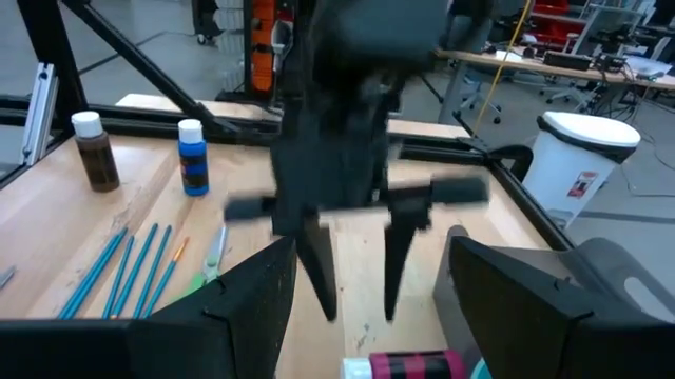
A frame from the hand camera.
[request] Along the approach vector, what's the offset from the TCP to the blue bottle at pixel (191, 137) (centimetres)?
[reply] 31.4 cm
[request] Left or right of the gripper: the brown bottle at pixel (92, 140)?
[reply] left
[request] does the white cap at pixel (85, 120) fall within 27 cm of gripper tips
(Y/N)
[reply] N
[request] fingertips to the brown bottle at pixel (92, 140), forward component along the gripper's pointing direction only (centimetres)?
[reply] 30.2 cm
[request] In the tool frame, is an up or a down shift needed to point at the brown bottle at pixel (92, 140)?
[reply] down
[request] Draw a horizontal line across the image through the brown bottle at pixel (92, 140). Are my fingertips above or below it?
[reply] below
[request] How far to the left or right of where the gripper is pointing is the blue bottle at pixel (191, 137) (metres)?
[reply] left by 0.192 m
